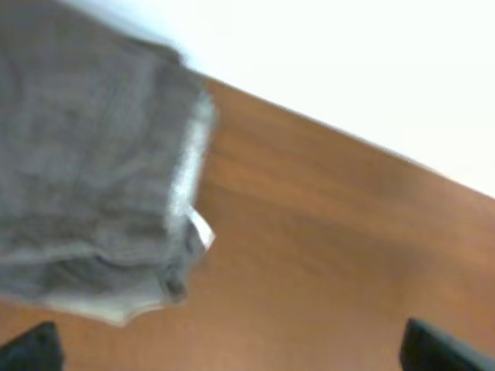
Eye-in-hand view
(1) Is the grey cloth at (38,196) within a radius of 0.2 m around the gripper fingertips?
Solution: no
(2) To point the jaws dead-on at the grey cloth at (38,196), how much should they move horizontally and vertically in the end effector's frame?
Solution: left: 0.185 m, then down: 0.073 m
